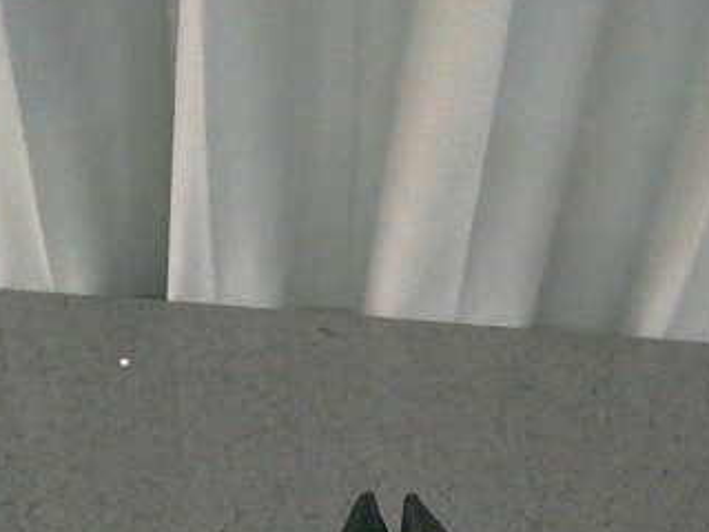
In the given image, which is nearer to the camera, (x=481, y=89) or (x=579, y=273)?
(x=481, y=89)

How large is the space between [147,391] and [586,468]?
27.1cm

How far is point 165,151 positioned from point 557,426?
1.066 ft

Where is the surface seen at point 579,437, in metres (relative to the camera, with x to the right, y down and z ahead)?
(0.137, 0.105, 0.542)

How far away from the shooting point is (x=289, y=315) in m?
0.647

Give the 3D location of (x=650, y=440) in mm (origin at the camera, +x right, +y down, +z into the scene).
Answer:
(180, 107, 545)

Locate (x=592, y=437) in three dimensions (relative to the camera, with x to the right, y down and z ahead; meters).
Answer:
(0.145, 0.105, 0.543)

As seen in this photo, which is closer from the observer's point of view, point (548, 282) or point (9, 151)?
point (9, 151)

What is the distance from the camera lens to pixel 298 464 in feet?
1.635

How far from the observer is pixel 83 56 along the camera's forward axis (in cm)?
57.9

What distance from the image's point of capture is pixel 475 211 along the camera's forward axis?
0.611 metres

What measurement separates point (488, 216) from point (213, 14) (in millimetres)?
224

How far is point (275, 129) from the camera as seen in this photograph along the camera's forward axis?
0.587m

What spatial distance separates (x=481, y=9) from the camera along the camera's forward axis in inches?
20.82

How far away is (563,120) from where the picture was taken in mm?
575

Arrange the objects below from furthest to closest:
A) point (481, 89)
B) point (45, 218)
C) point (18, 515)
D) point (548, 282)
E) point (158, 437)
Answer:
point (548, 282)
point (45, 218)
point (481, 89)
point (158, 437)
point (18, 515)

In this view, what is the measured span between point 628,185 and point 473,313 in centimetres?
13.8

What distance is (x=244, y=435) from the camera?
52.0cm

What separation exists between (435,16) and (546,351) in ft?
0.784

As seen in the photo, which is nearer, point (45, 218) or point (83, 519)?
point (83, 519)

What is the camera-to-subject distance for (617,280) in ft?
2.167

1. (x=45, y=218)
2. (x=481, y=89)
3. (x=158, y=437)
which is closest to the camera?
(x=158, y=437)

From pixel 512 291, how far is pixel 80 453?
323 mm
